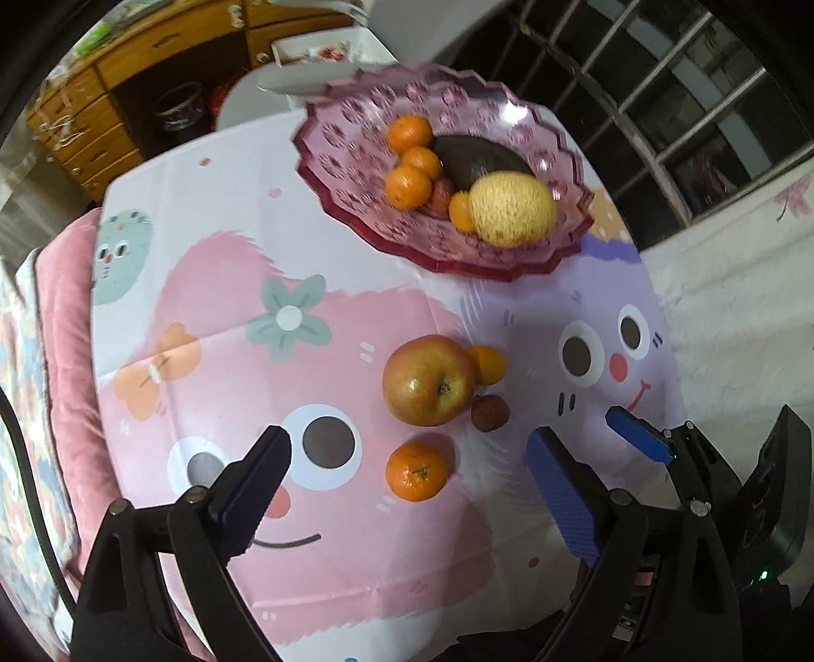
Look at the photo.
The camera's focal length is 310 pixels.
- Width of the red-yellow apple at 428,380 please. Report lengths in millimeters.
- 61 millimeters.
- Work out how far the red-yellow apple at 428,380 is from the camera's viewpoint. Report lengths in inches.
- 7 inches.
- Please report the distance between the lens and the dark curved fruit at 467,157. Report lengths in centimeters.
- 24 centimeters.
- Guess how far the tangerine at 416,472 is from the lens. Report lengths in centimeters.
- 20 centimeters.
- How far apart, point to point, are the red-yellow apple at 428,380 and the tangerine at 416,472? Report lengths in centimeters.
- 6 centimeters.
